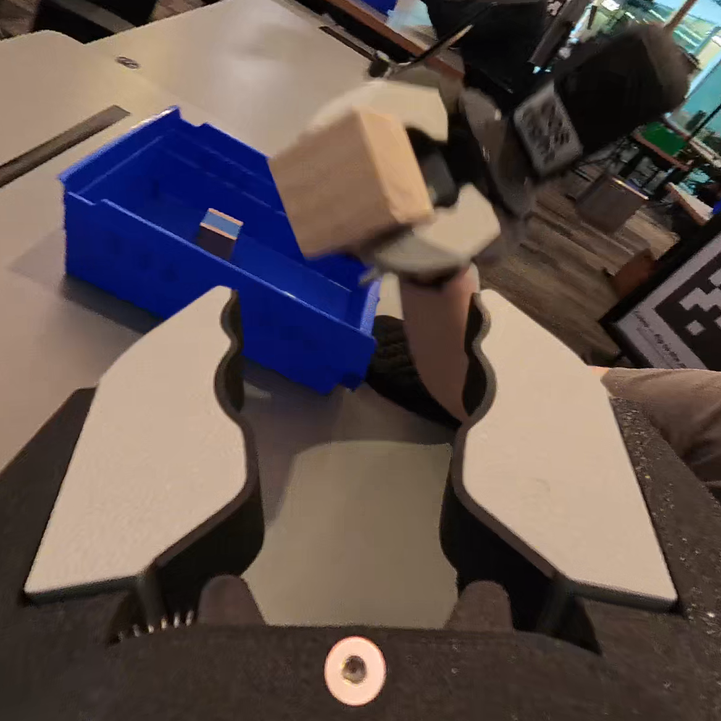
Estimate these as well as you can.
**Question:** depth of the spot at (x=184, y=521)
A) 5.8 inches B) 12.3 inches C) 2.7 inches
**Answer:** C

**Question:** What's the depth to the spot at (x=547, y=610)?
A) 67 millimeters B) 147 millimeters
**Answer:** A

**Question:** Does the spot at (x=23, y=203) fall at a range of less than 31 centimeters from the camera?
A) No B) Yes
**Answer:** A

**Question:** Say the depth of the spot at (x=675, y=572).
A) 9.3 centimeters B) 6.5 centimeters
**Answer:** B

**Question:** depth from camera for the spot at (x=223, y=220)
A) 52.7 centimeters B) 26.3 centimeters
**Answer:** A

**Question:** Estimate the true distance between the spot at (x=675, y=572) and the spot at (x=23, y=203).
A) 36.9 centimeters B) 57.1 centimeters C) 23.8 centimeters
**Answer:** B

